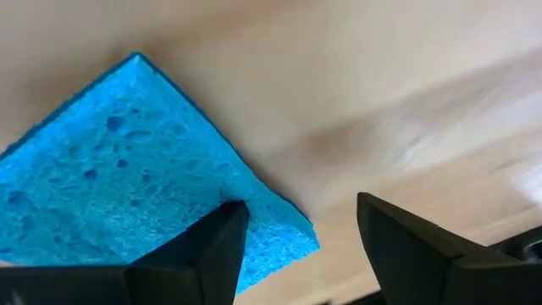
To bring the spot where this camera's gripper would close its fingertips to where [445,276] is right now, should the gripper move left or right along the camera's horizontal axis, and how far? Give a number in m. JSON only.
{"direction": "right", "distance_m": 0.027}

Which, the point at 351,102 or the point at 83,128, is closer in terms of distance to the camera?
the point at 83,128

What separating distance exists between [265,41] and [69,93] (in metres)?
0.05

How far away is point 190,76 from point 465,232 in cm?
20.4

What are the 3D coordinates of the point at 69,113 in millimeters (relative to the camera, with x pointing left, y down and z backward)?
(47, -10, -63)

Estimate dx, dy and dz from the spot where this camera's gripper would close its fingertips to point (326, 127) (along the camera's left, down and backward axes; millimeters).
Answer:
(-7, -28, 19)

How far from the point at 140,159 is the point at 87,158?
13mm

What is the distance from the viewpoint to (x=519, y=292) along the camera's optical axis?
0.04 metres

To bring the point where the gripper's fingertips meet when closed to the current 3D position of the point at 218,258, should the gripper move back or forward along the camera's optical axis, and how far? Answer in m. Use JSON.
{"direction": "back", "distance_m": 0.038}

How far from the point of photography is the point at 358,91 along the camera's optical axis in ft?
0.28

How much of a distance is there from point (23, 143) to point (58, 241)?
0.124 ft

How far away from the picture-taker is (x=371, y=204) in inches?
3.64

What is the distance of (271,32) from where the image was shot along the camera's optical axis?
0.217ft

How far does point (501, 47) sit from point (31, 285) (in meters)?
0.13

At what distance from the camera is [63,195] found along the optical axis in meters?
0.08

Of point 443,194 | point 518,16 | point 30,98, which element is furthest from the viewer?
point 443,194

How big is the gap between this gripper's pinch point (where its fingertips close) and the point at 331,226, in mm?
35

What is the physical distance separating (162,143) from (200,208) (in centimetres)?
3.1

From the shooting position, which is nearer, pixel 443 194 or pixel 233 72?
pixel 233 72

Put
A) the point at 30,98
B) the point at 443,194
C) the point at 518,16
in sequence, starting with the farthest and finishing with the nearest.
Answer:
the point at 443,194 → the point at 518,16 → the point at 30,98

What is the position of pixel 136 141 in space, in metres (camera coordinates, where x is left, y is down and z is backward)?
(0.036, -0.004, -0.072)

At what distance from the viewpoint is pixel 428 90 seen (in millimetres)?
92

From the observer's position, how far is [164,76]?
0.212 ft

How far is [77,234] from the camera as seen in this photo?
8.8 centimetres

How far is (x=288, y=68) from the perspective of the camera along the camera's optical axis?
73 mm

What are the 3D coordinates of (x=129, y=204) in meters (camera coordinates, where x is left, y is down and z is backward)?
(0.045, 0.016, -0.086)
